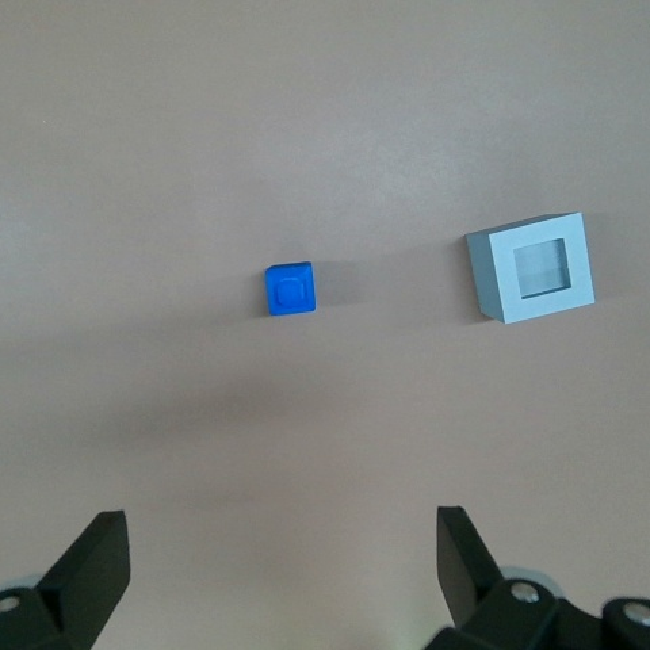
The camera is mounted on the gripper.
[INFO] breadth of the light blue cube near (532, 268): 11.1 cm
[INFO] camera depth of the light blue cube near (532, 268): 51.0 cm
